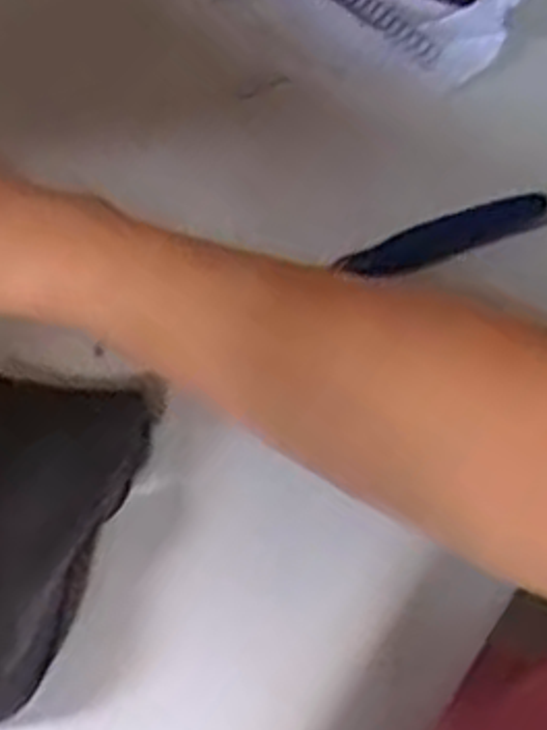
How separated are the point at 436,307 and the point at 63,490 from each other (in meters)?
0.166

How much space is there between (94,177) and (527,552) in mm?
289

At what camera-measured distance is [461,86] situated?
0.576 meters

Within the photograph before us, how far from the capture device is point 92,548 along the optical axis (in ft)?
1.388

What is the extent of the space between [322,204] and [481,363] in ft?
0.854

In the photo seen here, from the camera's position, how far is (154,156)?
0.568 m

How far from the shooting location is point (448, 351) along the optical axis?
13.53 inches

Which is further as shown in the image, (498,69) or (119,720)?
(498,69)

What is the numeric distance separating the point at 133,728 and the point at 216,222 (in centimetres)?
25.5

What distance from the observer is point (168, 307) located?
33.2 centimetres

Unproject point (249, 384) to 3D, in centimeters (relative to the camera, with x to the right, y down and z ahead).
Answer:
(-0.6, 0.5, 34.5)

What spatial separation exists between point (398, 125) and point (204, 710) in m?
0.300

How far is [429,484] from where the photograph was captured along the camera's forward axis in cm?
35.6

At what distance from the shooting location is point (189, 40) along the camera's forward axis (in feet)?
2.076

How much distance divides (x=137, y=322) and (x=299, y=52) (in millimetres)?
298

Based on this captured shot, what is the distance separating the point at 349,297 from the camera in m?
0.345

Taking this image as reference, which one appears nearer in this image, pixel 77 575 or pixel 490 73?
pixel 77 575

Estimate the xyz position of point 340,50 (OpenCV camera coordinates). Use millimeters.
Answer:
(32, -148, 581)

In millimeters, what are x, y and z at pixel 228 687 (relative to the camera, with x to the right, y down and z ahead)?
(-13, 97, 403)

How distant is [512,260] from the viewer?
65.9 cm
